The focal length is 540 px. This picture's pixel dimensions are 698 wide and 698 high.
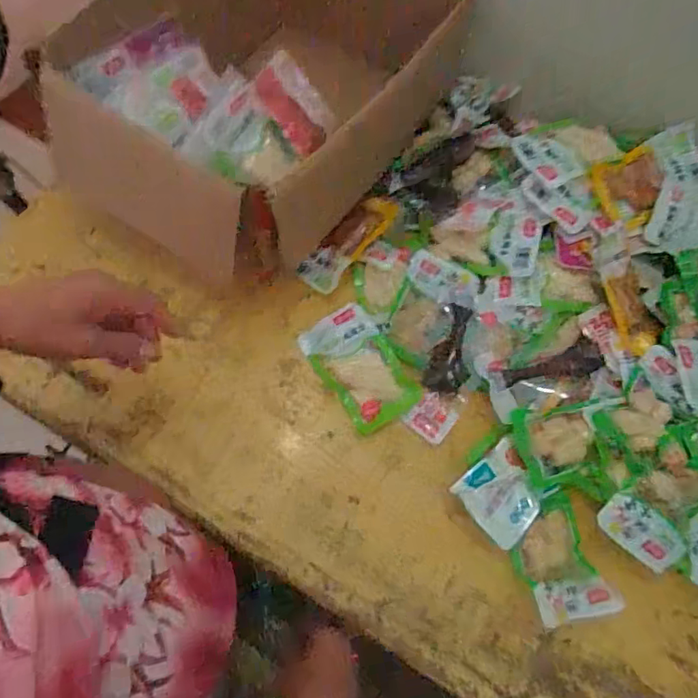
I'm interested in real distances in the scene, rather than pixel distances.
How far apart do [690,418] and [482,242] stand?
0.28 m

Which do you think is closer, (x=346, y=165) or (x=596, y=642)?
(x=596, y=642)

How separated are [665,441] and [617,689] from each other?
0.762ft

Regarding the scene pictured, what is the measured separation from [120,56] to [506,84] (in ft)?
1.54

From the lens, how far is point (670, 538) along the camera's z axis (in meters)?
0.51

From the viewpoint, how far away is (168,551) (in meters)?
0.44

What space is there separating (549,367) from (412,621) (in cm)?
28.7

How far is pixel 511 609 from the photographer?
0.52 meters

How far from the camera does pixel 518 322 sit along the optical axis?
0.59 m

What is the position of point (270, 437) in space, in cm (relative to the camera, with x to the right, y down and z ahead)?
(-8.2, 9.3, 56.7)

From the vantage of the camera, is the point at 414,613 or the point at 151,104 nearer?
the point at 414,613

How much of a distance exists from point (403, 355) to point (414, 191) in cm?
21.1

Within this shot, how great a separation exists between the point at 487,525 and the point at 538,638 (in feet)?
0.37

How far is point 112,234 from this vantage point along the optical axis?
0.58 m

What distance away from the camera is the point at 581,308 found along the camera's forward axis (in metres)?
0.58

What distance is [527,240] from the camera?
0.59m

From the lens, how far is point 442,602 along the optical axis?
51.4 cm

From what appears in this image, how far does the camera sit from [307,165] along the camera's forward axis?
0.58m

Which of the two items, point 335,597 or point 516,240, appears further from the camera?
point 516,240

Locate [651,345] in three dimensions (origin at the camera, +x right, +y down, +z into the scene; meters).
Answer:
(0.315, -0.004, 0.566)

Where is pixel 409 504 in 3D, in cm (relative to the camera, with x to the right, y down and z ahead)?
(6.0, 15.4, 54.2)
